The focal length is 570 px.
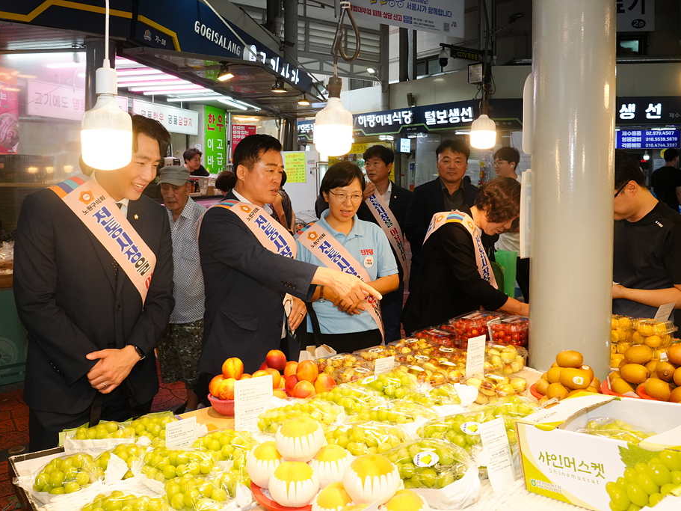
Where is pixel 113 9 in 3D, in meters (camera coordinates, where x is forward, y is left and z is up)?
(4.51, 1.78, 1.93)

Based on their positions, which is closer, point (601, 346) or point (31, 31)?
point (601, 346)

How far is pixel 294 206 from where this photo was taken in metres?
6.97

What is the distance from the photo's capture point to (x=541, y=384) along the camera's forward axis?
7.00ft

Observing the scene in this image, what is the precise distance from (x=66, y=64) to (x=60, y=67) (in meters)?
0.07

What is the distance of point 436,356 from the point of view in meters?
2.48

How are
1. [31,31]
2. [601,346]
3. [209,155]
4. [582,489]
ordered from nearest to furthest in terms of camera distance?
1. [582,489]
2. [601,346]
3. [31,31]
4. [209,155]

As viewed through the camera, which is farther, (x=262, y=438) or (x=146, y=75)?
(x=146, y=75)

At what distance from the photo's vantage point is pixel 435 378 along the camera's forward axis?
7.12ft

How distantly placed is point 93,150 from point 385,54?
13839 millimetres

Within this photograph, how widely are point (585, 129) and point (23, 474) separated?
2.25m

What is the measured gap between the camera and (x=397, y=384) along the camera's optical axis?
205cm

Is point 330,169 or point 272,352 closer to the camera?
point 272,352

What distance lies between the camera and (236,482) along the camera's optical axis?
57.9 inches

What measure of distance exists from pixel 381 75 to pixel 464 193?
1019cm

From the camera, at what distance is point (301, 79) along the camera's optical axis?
26.8 ft

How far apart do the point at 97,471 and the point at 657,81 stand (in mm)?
12772

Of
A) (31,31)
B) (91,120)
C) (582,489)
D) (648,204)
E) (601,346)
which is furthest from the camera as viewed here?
(31,31)

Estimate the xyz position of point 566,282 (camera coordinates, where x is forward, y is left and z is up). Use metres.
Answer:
(2.32, -0.91, -0.11)

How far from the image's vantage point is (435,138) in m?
13.8

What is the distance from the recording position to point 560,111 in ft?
7.51

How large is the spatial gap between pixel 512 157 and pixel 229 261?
13.4ft

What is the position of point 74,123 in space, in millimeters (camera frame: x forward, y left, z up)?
(5280, 2450, 1211)
